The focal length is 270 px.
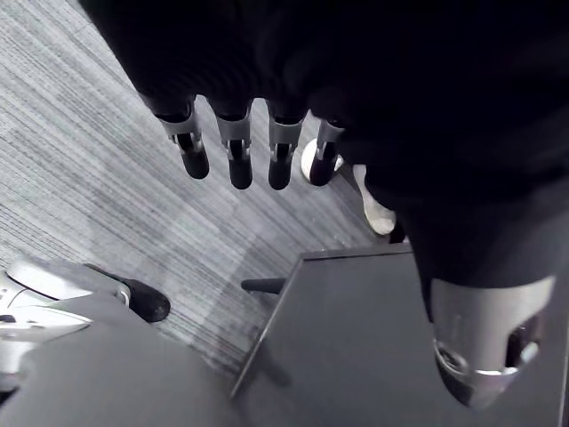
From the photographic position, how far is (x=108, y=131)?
50.0cm

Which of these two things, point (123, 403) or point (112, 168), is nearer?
point (123, 403)

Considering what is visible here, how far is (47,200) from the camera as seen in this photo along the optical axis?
449 mm

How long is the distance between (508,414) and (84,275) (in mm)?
567

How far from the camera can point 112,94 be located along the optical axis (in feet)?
1.654

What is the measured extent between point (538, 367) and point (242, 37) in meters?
0.231

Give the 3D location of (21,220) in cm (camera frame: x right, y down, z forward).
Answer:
(-43.5, -0.4, 43.0)

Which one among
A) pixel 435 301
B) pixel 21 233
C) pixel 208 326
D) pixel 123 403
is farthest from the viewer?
pixel 208 326

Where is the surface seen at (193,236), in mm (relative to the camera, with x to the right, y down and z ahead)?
(-209, 29, 573)

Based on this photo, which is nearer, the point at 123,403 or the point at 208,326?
the point at 123,403

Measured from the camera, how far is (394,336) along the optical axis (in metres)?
0.245

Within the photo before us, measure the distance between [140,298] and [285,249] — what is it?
33.7cm

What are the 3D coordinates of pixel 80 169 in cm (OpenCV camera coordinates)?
(-37.3, -9.4, 47.5)

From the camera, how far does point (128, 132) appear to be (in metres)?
0.517

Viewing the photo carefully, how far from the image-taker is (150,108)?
0.320 feet

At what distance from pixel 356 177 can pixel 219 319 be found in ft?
1.816

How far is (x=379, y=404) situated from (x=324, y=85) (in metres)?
0.249

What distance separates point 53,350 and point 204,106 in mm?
547

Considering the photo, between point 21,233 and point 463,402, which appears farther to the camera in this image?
point 21,233

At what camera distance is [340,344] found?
28.6 centimetres

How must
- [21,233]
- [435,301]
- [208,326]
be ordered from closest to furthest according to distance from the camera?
[435,301]
[21,233]
[208,326]

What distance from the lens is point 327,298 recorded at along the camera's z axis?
345 millimetres

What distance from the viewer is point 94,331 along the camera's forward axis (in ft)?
0.710
